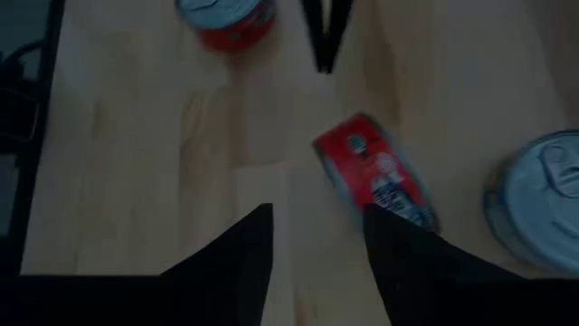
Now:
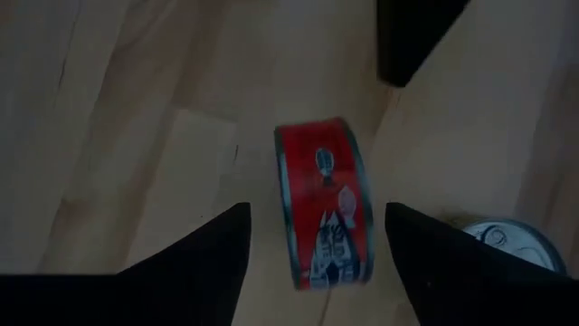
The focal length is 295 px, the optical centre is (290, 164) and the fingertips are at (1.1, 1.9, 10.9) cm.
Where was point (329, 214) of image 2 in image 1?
[376, 179]
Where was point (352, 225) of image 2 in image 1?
[399, 180]
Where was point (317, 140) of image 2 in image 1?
[346, 132]
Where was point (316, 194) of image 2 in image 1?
[359, 169]
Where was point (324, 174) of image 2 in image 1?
[359, 151]
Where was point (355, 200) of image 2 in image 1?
[392, 158]
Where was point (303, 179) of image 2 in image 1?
[345, 162]
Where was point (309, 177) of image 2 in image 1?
[349, 159]
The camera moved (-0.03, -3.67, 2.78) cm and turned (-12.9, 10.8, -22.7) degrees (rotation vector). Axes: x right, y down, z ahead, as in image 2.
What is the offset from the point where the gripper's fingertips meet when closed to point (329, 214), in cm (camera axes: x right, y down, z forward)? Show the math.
Match in image 1: (376, 179)
Lens distortion: small
Corrected for the turn = (376, 179) rotated by (12.9, -10.8, 22.7) degrees = (320, 135)
Parallax in y = 135 - 214 = -79 px
Pixels from centre = 135 - 164 = -29 px
Depth = (focal length * move down - pixels from centre * move ahead) / parallax = (295 * (-3.67) - (-29) * 2.78) / (-79) = (-1082.65 - (-80.62)) / (-79) = -1002.03 / (-79) = 12.7 cm
Right of the camera = (x - centre x) * depth / focal length = (329 - 290) * 12.7 / 295 = 1.7 cm
Down from the camera = (y - centre y) * depth / focal length = (214 - 164) * 12.7 / 295 = 2.2 cm
From the fingertips = (right, down, depth) - fingertips = (1.7, 2.2, 12.7) - (1.1, 1.9, 10.9) = (0.6, 0.3, 1.8) cm
Would the fingertips close on that exact spot? maybe
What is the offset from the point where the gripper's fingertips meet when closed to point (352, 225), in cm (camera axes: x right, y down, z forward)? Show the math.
Match in image 1: (399, 180)
Lens distortion: small
Corrected for the turn = (399, 180) rotated by (12.9, -10.8, 22.7) degrees = (339, 144)
Parallax in y = 144 - 225 = -81 px
Pixels from centre = 144 - 164 = -20 px
Depth = (focal length * move down - pixels from centre * move ahead) / parallax = (295 * (-3.67) - (-20) * 2.78) / (-81) = (-1082.65 - (-55.6)) / (-81) = -1027.05 / (-81) = 12.7 cm
Right of the camera = (x - centre x) * depth / focal length = (352 - 290) * 12.7 / 295 = 2.7 cm
Down from the camera = (y - centre y) * depth / focal length = (225 - 164) * 12.7 / 295 = 2.6 cm
From the fingertips = (right, down, depth) - fingertips = (2.7, 2.6, 12.7) - (1.1, 1.9, 10.9) = (1.6, 0.7, 1.8) cm
Would the fingertips close on that exact spot? maybe
